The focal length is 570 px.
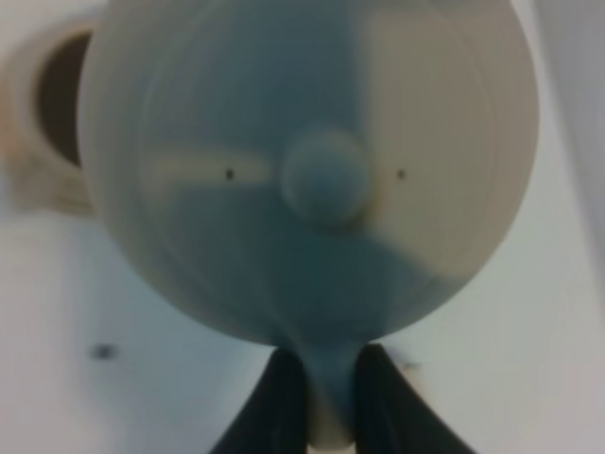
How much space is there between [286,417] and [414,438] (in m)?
0.020

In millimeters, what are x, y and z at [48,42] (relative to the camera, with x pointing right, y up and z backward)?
(-92, 69, -211)

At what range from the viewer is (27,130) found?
212mm

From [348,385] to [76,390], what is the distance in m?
0.178

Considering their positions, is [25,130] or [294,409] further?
[25,130]

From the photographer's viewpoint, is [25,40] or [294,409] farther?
[25,40]

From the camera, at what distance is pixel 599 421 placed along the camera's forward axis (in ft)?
1.733

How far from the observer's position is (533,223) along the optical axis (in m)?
0.409

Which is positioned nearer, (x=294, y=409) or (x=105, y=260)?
(x=294, y=409)

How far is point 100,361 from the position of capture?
0.814 feet

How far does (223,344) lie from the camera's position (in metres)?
0.283

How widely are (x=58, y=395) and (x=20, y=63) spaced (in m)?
0.134

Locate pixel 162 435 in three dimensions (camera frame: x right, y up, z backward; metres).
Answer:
(-0.066, -0.098, -0.274)

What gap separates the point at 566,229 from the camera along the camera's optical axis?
43.2 cm

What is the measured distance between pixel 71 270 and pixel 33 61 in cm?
8.2

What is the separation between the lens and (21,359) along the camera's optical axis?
0.230 m

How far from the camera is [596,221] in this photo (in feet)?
1.437

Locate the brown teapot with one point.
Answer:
(312, 170)
